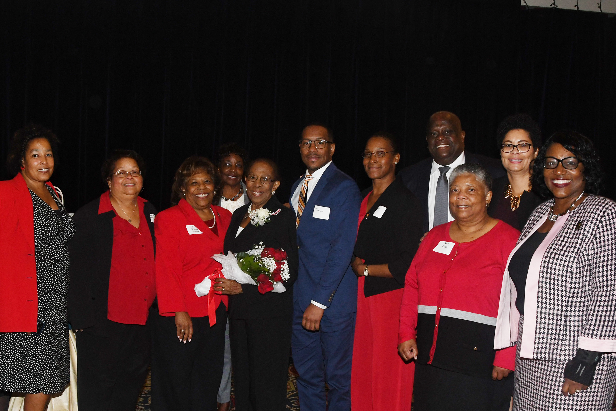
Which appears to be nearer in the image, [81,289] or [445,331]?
[445,331]

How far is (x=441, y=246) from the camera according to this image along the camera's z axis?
9.36 feet

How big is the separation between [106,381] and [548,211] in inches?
101

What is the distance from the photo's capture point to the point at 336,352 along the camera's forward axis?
337 centimetres

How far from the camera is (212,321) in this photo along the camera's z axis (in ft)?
11.5

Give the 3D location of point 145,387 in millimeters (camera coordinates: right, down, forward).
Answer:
(-1376, 1543, 4920)

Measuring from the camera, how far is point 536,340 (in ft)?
7.90

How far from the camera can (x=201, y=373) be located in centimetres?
360

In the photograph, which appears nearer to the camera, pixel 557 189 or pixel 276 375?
pixel 557 189

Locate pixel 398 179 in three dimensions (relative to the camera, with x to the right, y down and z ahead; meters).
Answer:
(0.51, -0.14, 3.47)

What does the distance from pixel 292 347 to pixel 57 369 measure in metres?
1.32

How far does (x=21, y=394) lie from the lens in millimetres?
3096

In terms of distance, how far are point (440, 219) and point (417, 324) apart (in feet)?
3.15

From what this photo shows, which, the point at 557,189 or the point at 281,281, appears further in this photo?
the point at 281,281

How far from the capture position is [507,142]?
3.32m

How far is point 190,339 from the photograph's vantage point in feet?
11.4

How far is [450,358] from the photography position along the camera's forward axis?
2731mm

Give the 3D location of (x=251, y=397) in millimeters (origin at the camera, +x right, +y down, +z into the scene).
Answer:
(-323, 1106, 3376)

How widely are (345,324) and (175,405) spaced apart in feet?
3.87

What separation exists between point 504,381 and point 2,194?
2.66m

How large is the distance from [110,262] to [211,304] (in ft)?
2.08
